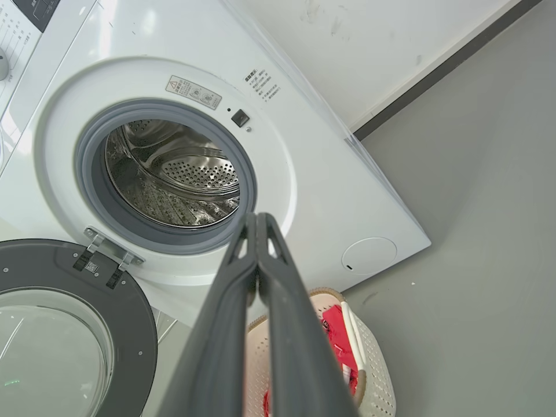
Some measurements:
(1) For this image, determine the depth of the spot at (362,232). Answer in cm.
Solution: 57.5 cm.
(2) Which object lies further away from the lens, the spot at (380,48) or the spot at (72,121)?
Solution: The spot at (380,48).
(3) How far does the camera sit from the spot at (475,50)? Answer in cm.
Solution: 92.2 cm.
